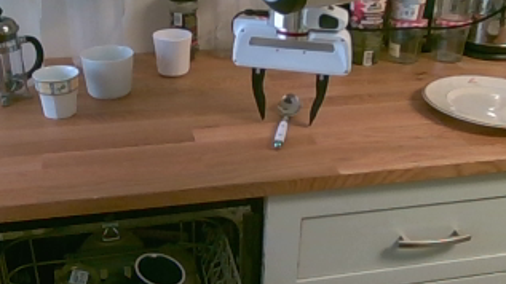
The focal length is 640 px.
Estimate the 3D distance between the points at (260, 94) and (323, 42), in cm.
14.5
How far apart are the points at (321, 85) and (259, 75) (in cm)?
10.7
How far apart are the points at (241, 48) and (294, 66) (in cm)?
9.4
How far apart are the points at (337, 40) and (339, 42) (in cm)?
0.4
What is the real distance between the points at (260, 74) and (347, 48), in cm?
15.4
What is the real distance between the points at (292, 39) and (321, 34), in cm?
5.1
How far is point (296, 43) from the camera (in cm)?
105.7
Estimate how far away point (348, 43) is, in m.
1.026
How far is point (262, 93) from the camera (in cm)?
111.2
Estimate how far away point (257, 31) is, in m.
1.064
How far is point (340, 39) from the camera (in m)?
1.023
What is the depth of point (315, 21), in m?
1.014
